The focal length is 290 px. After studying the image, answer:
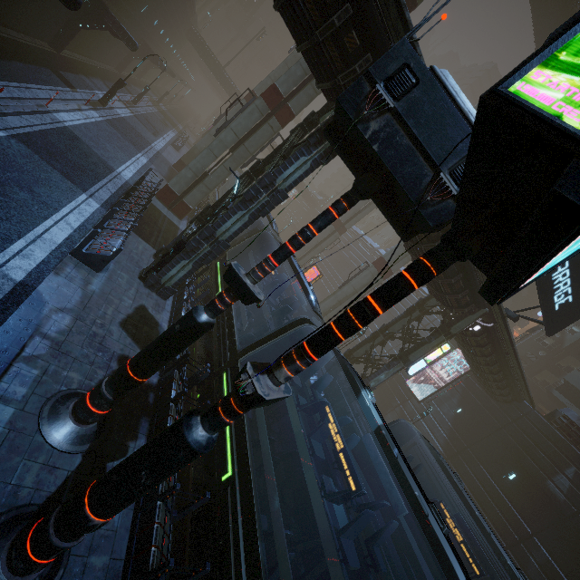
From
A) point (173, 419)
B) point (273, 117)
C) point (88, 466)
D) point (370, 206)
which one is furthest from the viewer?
point (370, 206)

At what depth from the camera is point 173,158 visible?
101 feet

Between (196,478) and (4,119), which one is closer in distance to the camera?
(196,478)

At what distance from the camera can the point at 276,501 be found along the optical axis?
242 inches

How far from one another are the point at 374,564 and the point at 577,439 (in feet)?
82.6

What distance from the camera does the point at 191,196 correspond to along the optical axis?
764 inches

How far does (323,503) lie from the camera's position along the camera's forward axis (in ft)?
18.5

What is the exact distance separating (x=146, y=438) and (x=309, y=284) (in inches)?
300

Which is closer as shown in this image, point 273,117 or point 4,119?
point 4,119

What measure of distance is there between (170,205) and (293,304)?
12089 millimetres

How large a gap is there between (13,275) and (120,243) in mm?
3871

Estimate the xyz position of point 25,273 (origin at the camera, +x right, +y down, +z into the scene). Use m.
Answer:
(-6.99, -0.44, 7.67)

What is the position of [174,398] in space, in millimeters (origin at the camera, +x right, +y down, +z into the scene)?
(-3147, 2950, 7898)

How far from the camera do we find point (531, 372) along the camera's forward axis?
115 feet

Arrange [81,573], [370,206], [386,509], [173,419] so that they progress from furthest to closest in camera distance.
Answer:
[370,206]
[386,509]
[173,419]
[81,573]

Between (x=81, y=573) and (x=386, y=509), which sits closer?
(x=81, y=573)

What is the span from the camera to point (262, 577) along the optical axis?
5203 mm

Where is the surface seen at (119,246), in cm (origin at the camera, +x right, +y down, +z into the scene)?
(-628, -162, 1066)

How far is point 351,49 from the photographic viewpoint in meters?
8.75

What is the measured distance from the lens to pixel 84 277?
9.30 m

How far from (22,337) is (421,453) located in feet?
97.2

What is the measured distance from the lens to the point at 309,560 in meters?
7.22

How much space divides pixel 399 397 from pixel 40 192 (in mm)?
31882
